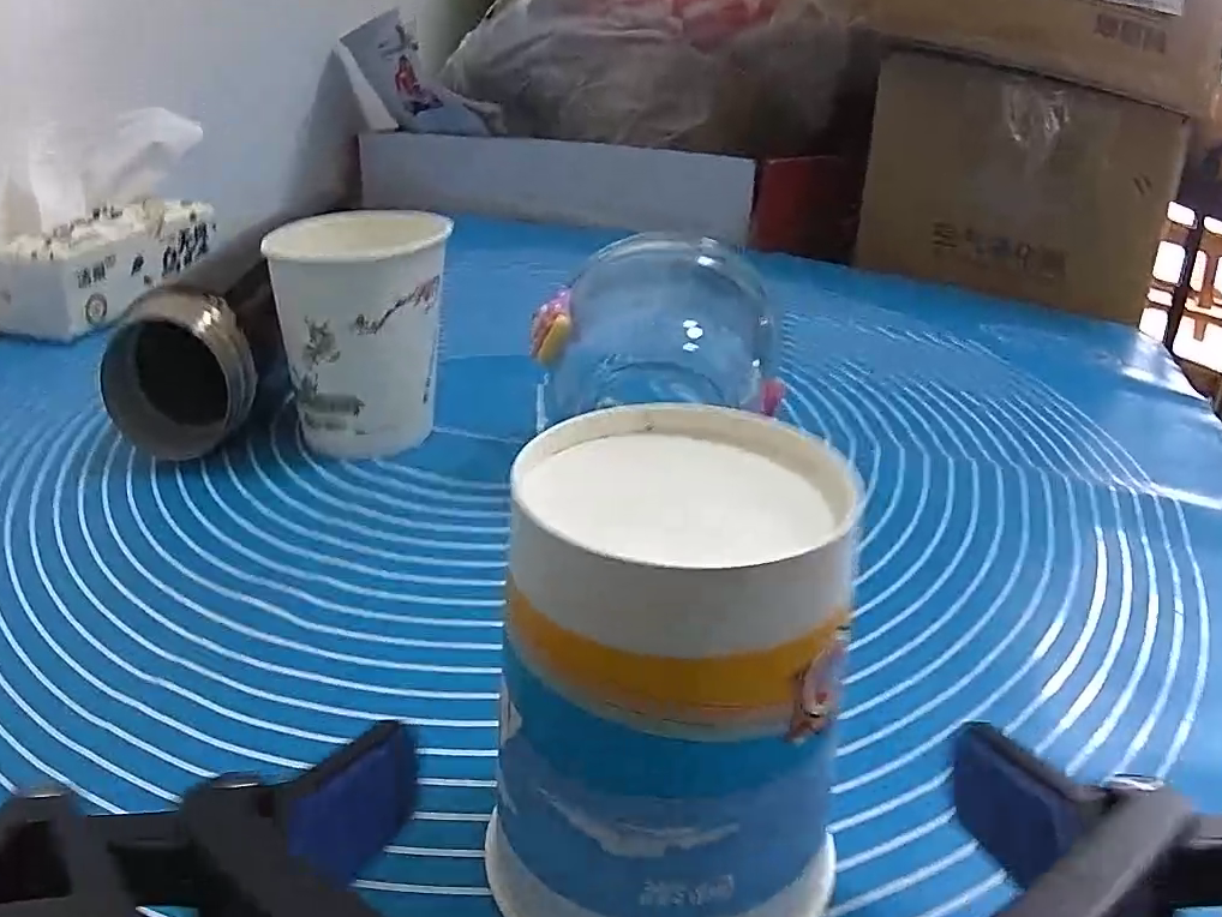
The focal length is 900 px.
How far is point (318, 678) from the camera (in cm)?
21.1
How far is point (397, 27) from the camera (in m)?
0.58
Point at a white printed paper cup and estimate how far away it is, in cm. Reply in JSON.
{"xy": [678, 540], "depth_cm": 11.6}
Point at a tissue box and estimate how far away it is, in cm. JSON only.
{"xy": [58, 286], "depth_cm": 38.1}
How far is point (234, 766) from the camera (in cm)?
18.2
